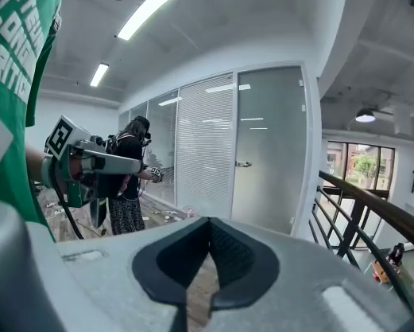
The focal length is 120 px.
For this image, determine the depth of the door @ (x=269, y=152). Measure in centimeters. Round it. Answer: 132
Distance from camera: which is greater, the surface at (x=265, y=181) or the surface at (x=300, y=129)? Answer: surface at (x=265, y=181)
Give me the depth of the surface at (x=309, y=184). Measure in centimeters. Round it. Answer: 107
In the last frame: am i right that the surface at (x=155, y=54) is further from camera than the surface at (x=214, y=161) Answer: yes
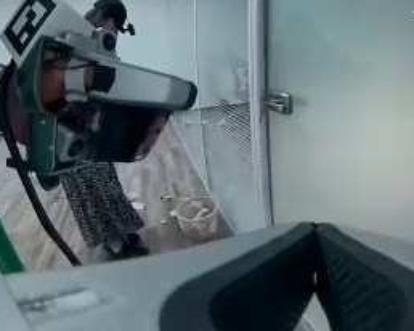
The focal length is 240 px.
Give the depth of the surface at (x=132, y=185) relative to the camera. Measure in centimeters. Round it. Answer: 258
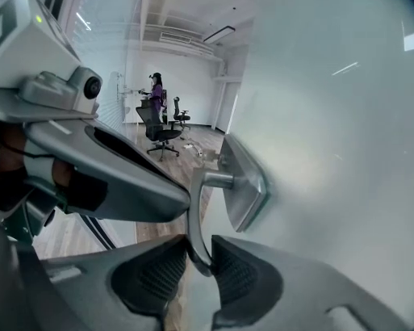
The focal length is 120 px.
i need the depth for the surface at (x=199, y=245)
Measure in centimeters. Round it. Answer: 9
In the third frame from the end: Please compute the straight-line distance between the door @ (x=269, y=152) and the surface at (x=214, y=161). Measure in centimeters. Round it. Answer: 74
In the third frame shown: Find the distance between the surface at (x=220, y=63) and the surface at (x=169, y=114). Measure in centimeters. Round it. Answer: 275
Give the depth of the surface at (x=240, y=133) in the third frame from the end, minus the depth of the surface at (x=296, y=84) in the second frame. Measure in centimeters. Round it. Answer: 82
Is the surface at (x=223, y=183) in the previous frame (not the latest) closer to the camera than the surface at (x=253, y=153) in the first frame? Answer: no
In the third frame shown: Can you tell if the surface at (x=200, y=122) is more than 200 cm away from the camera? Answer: yes
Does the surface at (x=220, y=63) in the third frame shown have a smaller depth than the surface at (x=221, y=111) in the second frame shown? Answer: no
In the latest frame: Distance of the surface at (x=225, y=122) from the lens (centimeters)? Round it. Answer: 465
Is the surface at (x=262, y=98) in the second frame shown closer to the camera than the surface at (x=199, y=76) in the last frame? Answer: yes
